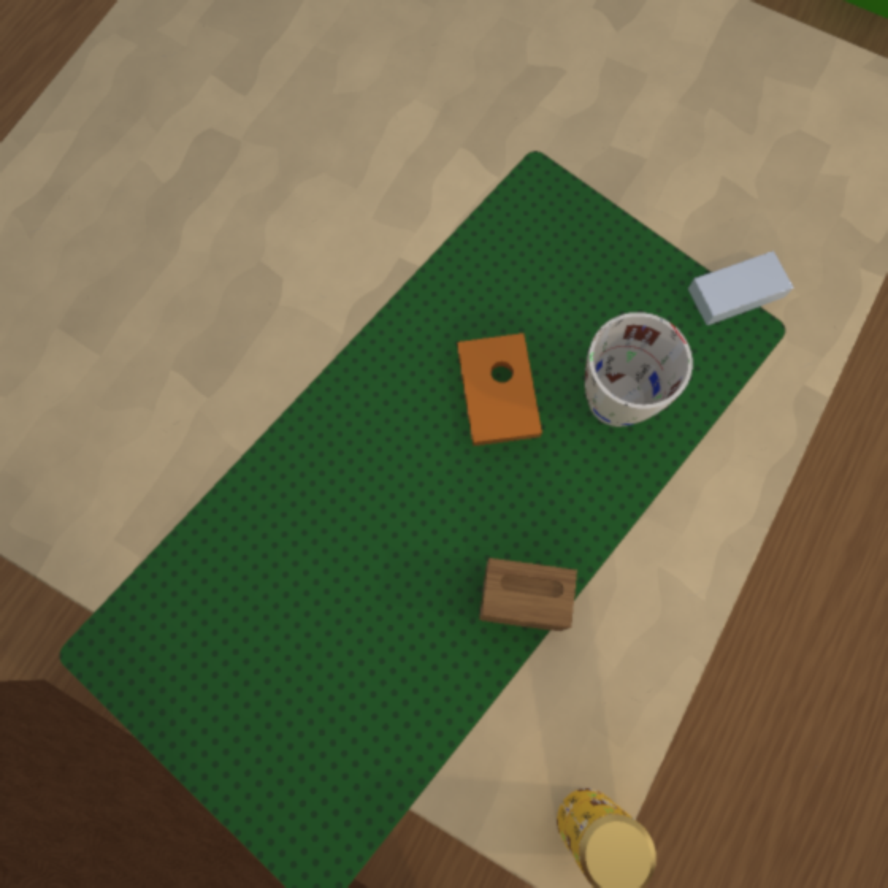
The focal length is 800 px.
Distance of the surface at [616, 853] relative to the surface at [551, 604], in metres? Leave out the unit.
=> 0.19
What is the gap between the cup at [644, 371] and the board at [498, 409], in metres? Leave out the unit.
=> 0.05
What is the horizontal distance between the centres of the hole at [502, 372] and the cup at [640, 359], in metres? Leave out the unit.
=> 0.12
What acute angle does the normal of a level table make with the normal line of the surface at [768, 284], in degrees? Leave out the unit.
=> 1
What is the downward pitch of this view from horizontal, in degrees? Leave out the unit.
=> 74
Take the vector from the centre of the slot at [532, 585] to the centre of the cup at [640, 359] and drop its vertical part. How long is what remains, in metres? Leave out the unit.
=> 0.21
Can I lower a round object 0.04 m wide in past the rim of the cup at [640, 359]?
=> Yes
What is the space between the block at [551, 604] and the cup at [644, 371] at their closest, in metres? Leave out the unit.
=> 0.14
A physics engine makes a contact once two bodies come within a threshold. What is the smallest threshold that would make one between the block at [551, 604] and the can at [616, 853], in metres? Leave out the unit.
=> 0.13
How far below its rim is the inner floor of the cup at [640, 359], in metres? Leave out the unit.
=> 0.10
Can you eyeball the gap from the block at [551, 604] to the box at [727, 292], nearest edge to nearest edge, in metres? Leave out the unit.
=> 0.29
